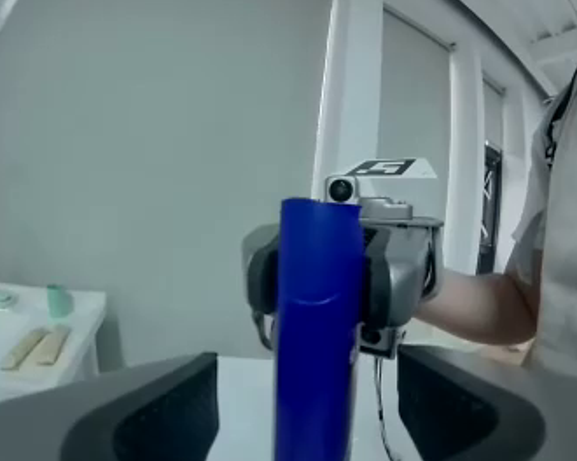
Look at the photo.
Quick one: depth of the spot at x=493, y=255? Answer: Maybe 1.948 m.
Is the spot at x=107, y=109 nearer to the point the photo was taken from than the bottle seen at x=317, y=376? (yes/no) Answer: no
I need to know which is nearer the camera, the spot at x=261, y=74 or the spot at x=166, y=56. Answer: The nearer one is the spot at x=166, y=56.
Who is nearer to the camera, the spot at x=305, y=212 or the spot at x=464, y=175? Answer: That would be the spot at x=305, y=212.
In this picture, how far from the camera is the spot at x=492, y=255? Answer: The camera is 1.955 m from the spot at x=492, y=255.
For the log: distance between the bottle seen at x=317, y=376 and the spot at x=261, y=74? Answer: Estimated: 1.289 m.
Give me the direct distance from the spot at x=107, y=109 to the spot at x=492, y=255. Answer: 2.832 m
Report the point-to-point distance between the spot at x=166, y=56 and the spot at x=305, y=212. Answer: roughly 1.256 m
